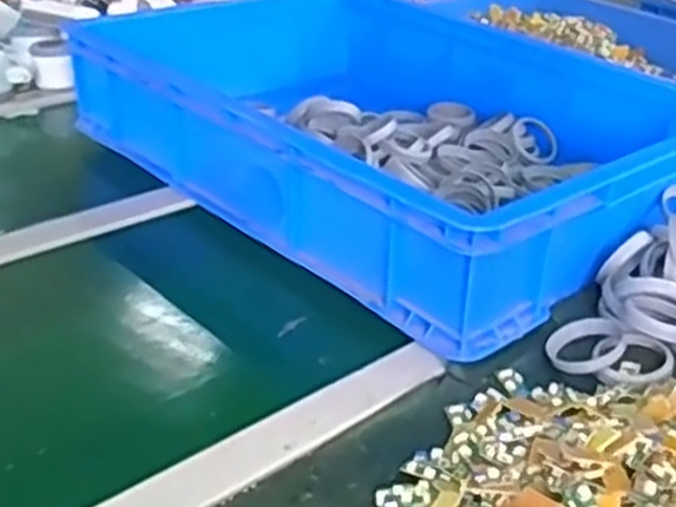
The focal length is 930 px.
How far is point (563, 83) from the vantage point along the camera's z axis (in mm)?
986

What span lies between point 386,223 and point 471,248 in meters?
0.087

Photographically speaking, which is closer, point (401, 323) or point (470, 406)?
point (470, 406)

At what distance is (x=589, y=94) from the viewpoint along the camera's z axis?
3.151ft

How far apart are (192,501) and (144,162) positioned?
485 mm

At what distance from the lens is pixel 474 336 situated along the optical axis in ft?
2.200

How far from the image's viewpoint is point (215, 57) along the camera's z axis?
110.3 centimetres

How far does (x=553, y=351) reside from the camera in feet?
2.278

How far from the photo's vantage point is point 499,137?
3.192 feet

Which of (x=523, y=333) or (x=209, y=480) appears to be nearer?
(x=209, y=480)

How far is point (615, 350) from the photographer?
66.5 centimetres

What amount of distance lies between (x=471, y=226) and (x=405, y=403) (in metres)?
0.129

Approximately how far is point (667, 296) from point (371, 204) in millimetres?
236

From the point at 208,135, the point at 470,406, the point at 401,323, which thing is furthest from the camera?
the point at 208,135

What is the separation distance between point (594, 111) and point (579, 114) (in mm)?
18

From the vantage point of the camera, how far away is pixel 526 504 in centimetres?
51.4

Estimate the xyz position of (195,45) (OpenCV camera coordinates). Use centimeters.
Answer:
(-16.4, -24.1, 108.1)

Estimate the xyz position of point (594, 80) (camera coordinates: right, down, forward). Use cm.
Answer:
(26.9, -18.2, 95.5)

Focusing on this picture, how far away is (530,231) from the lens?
645 mm

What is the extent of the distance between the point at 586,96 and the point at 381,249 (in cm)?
38.3

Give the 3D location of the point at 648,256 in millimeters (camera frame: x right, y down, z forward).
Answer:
(250, 3, 734)

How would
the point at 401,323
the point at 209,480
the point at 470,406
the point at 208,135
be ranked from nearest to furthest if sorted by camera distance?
the point at 209,480 → the point at 470,406 → the point at 401,323 → the point at 208,135
